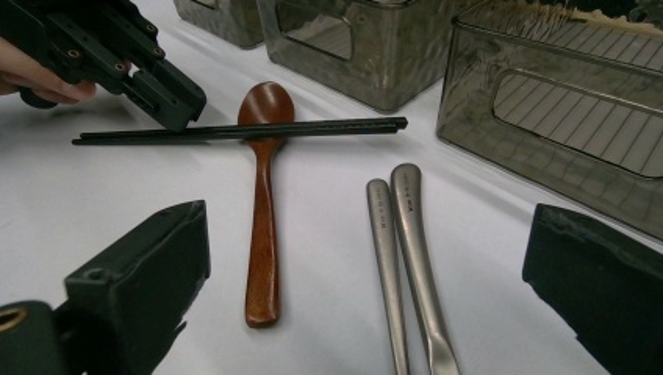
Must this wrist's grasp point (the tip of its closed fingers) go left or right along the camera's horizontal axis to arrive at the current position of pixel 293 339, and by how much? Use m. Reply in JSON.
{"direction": "left", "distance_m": 0.025}

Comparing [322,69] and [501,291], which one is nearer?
[501,291]

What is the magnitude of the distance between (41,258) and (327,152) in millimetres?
175

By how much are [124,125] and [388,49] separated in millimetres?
213

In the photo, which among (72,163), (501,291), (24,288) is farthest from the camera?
(72,163)

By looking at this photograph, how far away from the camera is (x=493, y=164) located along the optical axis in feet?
0.685

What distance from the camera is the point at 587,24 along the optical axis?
13.17 inches

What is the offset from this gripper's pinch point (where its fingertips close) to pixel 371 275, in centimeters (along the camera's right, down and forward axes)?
(1.0, 3.6, 5.1)

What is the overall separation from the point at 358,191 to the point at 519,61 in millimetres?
105

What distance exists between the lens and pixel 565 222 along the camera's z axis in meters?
0.072

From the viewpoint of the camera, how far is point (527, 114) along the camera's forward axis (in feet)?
0.774

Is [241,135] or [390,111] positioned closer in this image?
[241,135]

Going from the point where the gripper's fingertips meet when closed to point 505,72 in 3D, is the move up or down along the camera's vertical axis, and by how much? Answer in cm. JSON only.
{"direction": "up", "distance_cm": 6.5}

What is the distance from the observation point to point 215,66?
32.8 cm

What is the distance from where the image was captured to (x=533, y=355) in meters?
0.134

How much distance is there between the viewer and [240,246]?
0.182 meters

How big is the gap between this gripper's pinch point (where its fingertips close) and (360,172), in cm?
10.2

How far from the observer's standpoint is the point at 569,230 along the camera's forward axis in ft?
0.233

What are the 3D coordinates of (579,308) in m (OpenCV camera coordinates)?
(0.052, 0.026, 0.071)

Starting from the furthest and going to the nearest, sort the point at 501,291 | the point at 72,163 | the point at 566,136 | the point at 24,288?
1. the point at 72,163
2. the point at 566,136
3. the point at 24,288
4. the point at 501,291

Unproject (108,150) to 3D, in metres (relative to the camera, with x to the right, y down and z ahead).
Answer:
(-0.165, -0.027, 0.250)

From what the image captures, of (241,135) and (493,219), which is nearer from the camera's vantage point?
(493,219)

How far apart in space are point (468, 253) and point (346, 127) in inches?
4.10

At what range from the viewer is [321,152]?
22.9 cm

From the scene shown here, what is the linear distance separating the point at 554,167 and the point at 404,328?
11.9 centimetres

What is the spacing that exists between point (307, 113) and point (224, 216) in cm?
10.7

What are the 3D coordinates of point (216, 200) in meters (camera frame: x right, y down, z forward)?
(-0.069, 0.008, 0.206)
